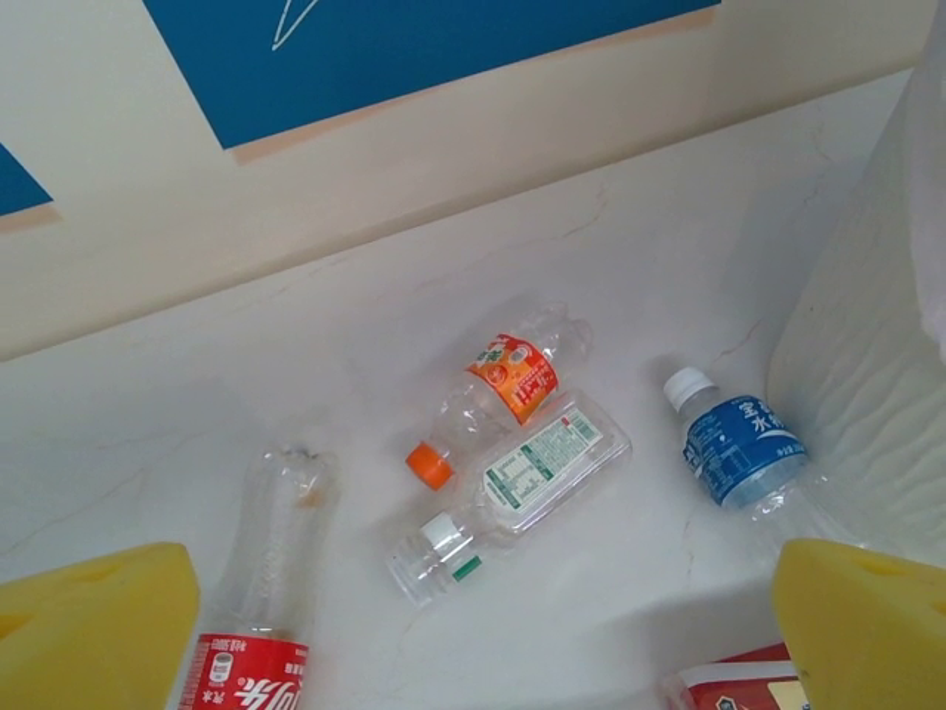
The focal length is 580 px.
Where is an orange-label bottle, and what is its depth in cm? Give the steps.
Location: (510, 377)
Edge pixels: (497, 393), (539, 351)
Apparent size = sqrt((539 - 497)^2 + (393 - 351)^2) = 59 px
True size: about 4.0 cm
Distance from the camera = focal length * true size / apparent size = 580 * 4.0 / 59 = 39.3 cm
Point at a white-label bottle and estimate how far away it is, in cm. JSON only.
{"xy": [510, 481], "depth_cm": 34.6}
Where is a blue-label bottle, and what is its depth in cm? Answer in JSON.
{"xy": [732, 451], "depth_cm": 34.3}
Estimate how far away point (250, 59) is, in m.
0.39
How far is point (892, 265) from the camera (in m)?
0.23
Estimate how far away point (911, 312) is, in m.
0.23
